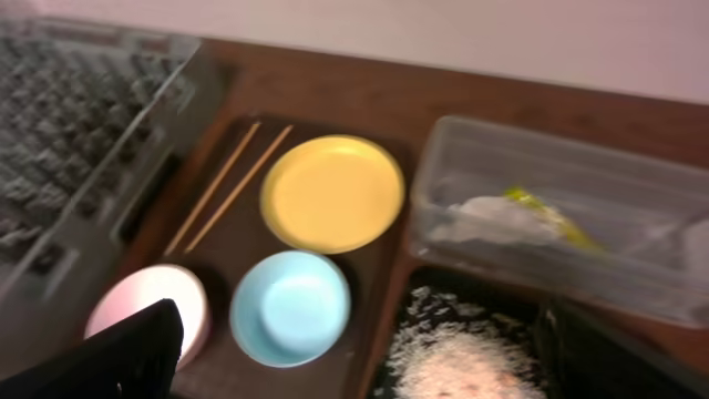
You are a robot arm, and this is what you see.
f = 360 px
Is the bowl near (289, 316) left or right of the robot hand?

left

What is the depth gap between the gripper fingertips and the bowl near (289, 316), along the approach direction only (meters)? Round it. Number only.

0.24

